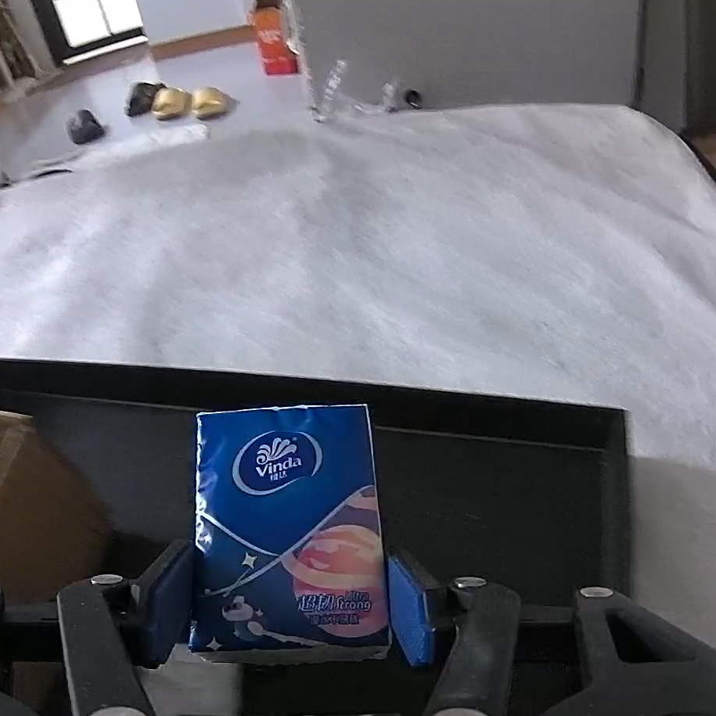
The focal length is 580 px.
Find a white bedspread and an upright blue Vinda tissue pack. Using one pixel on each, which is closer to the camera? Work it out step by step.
White bedspread: at (353, 250), depth ≈ 39.9 cm
Upright blue Vinda tissue pack: at (286, 523), depth ≈ 13.7 cm
Comparison: 13.7 < 39.9
Closer: upright blue Vinda tissue pack
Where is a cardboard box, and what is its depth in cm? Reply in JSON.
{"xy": [40, 516], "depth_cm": 21.6}
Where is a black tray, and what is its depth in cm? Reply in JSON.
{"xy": [615, 492], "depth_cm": 22.1}
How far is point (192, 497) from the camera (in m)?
0.288
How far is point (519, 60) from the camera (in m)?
1.143
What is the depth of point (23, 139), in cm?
192.6
